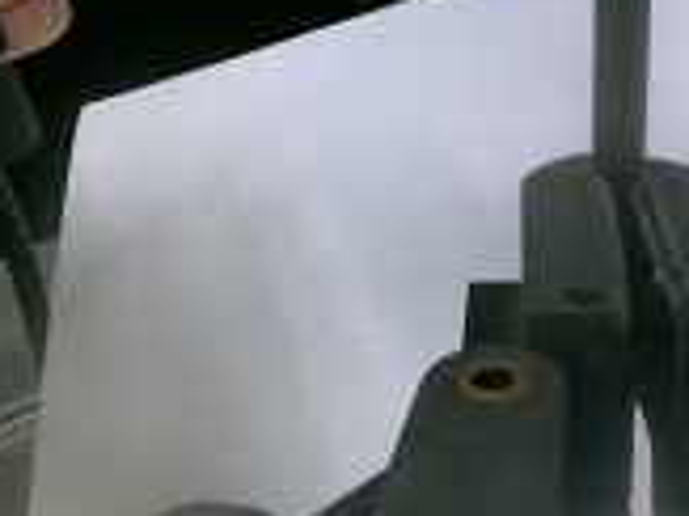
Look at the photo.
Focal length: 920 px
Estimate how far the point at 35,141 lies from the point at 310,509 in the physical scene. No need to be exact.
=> 132 mm
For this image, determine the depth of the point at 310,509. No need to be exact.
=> 264 mm
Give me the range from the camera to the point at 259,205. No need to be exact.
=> 396 mm
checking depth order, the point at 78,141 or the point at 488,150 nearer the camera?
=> the point at 488,150
